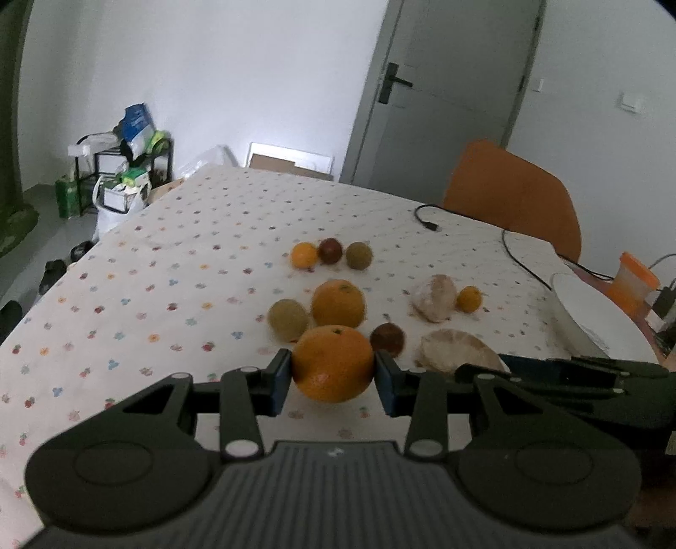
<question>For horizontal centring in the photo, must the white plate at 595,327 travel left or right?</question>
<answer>left</answer>
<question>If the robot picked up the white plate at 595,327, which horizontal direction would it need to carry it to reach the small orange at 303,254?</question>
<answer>left</answer>
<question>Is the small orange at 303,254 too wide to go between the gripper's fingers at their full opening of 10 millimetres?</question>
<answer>Yep.</answer>
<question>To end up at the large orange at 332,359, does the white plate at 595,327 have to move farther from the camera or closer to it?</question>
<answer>closer</answer>
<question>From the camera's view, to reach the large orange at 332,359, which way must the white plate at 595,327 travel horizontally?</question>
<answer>left</answer>
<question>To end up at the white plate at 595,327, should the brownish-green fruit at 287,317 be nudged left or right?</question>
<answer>right</answer>
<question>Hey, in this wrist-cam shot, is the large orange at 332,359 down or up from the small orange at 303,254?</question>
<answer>down</answer>
